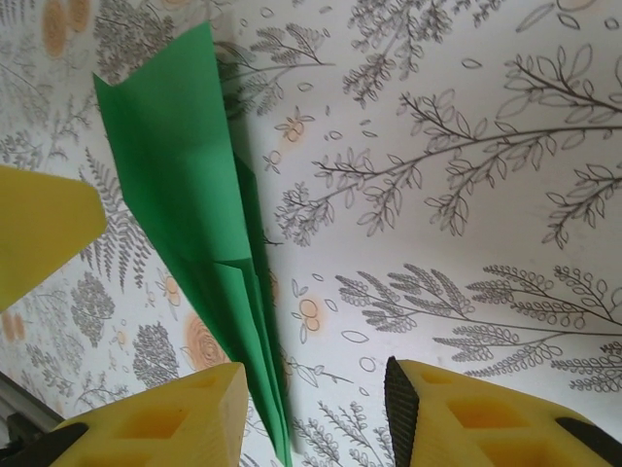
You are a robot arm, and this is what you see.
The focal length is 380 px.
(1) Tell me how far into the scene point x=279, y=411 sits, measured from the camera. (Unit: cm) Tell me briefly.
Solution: From the viewpoint of this photo, point x=279, y=411 is 16.9 cm away.
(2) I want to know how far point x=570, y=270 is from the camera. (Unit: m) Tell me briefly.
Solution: In camera coordinates, point x=570, y=270 has a depth of 0.102 m.
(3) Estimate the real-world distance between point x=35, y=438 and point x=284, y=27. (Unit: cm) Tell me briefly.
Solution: A straight line from point x=35, y=438 to point x=284, y=27 would be 47.6 cm long.
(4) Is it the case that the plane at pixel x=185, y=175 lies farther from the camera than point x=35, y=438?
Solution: no
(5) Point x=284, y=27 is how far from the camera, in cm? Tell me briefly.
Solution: Measured from the camera, point x=284, y=27 is 14.8 cm away.
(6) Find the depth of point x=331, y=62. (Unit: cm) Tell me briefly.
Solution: The estimated depth of point x=331, y=62 from the camera is 13.8 cm.
